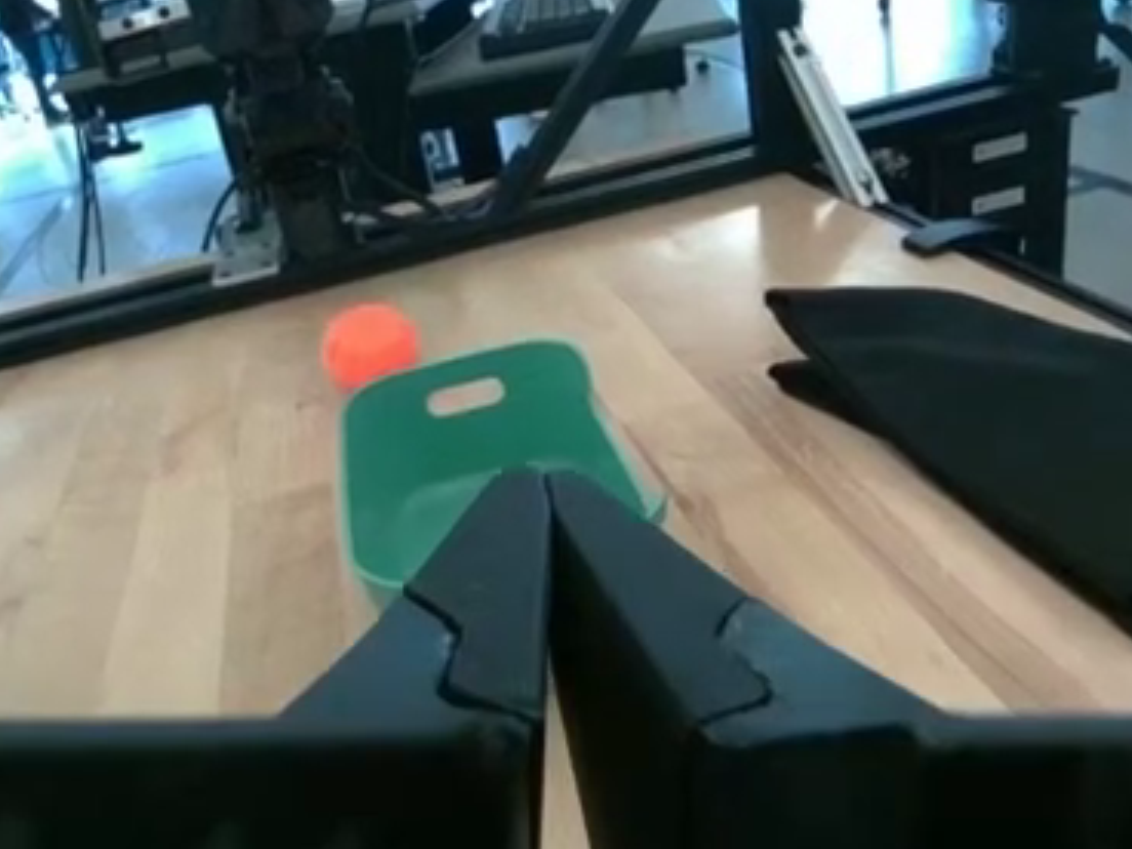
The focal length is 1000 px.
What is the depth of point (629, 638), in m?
0.072
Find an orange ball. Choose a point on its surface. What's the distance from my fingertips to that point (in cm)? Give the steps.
Where the fingertips would meet: pixel (552, 522), depth ≈ 11.0 cm
Orange ball: pixel (373, 333), depth ≈ 54.1 cm
Ahead = object depth − fingertip depth = 54.1 − 11.0 = 43.1 cm
Right of the fingertips ≈ -5.7 cm
Down from the fingertips ≈ -2.7 cm
Distance = √(ahead² + right² + down²) = √(43.1² + (-5.7)² + (-2.7)²) = 43.6 cm
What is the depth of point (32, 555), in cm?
46.3
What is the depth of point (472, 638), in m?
0.068
